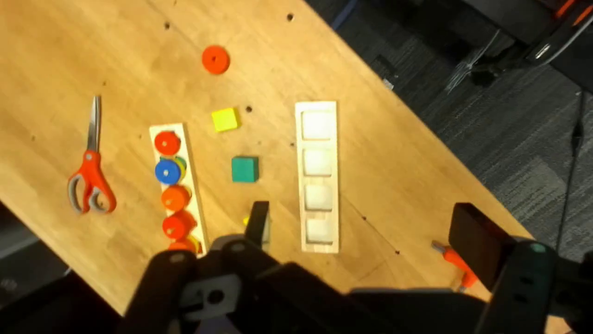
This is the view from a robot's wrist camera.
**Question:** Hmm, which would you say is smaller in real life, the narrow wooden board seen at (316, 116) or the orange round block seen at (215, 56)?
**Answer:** orange round block

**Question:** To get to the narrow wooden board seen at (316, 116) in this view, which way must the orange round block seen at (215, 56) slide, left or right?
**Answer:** right

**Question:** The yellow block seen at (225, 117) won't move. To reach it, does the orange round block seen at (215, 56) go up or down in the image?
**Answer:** down

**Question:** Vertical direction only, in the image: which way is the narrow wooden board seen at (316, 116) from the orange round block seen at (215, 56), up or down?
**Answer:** down

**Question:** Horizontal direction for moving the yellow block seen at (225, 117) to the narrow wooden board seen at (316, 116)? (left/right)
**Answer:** right

